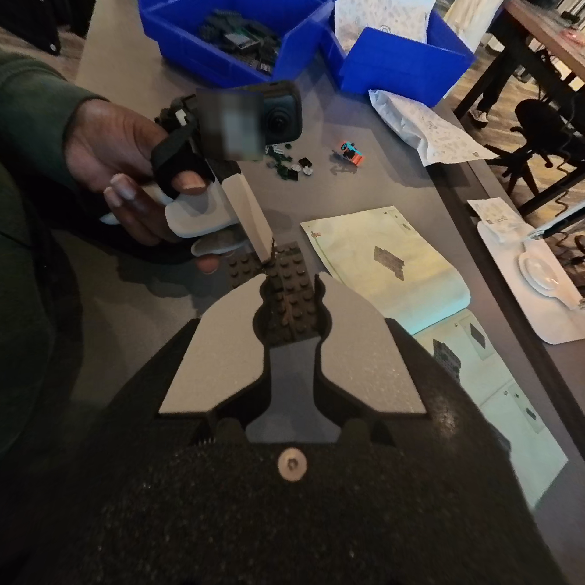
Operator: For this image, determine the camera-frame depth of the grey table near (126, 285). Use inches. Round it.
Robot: 9
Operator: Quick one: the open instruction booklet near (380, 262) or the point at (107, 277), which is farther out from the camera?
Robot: open instruction booklet near (380, 262)
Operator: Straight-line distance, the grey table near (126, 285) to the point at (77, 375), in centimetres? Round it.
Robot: 8
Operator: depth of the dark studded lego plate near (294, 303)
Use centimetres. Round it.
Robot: 14
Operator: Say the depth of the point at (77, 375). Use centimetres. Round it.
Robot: 20
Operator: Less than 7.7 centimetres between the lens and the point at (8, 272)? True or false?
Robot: false
